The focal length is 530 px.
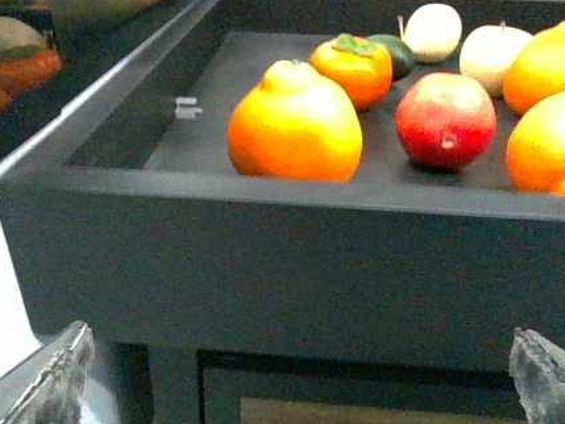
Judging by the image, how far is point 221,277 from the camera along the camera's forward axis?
21.9 cm

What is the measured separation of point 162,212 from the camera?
20.7 centimetres

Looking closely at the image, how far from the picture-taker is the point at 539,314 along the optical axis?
22.1 cm

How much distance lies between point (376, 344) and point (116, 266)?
117mm

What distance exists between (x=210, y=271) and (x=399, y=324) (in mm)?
84

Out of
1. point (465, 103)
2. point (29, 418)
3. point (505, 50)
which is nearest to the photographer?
point (29, 418)

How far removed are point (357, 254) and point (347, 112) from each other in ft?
0.55

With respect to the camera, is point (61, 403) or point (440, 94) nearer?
point (61, 403)

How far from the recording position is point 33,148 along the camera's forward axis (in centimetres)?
23.0

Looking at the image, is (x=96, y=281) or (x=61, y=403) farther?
(x=96, y=281)

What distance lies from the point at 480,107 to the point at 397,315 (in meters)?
0.23

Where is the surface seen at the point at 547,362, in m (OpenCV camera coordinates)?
(0.045, 0.026, 0.091)

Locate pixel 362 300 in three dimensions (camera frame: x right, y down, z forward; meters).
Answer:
(0.034, 0.038, 0.222)

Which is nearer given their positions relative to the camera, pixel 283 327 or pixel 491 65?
pixel 283 327

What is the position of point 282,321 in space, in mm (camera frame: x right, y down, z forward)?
(0, 48, 227)

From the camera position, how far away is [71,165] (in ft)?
0.76

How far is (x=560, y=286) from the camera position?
8.50 inches

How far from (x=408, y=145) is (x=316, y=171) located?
0.11 meters

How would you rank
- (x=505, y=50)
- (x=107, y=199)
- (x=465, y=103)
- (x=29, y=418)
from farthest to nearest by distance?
1. (x=505, y=50)
2. (x=465, y=103)
3. (x=107, y=199)
4. (x=29, y=418)

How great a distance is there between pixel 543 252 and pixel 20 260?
213 millimetres

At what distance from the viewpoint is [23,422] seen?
0.07 meters

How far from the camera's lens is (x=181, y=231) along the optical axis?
0.21 metres

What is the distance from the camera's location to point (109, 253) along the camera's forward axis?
215 mm
